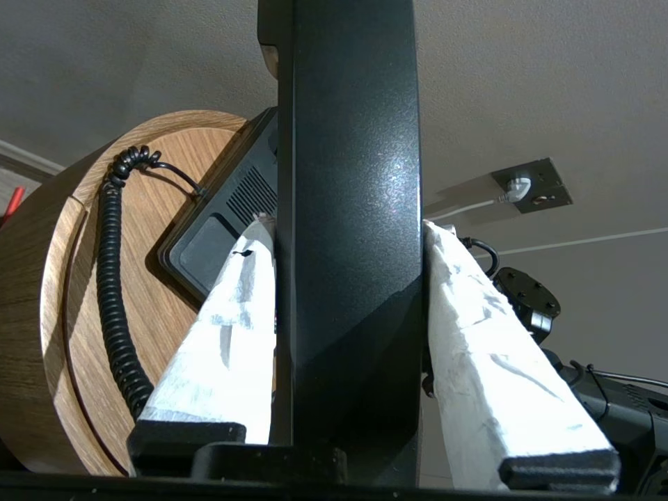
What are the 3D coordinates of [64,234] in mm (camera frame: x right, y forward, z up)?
(-192, 315, 12)

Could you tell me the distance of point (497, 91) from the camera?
0.58 m

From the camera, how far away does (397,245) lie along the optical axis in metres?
0.10

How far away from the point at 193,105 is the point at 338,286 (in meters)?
0.55

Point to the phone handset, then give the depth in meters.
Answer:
(348, 208), 0.103 meters

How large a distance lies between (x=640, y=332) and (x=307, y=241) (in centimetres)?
89.8

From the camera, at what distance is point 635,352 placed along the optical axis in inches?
31.73

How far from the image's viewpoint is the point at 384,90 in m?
0.11

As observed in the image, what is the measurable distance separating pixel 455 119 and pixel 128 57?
0.41 metres

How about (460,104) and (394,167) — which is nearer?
(394,167)

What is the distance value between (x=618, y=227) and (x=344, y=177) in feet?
3.17

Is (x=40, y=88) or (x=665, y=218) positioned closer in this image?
(x=40, y=88)

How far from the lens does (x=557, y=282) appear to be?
0.94m

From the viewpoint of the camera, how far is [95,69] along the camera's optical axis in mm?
515

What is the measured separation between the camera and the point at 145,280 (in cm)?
36.0

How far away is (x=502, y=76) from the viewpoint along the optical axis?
550 millimetres

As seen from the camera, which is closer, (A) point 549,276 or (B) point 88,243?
(B) point 88,243

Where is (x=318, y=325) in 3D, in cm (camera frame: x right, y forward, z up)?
(-0.3, 10.0, -1.6)
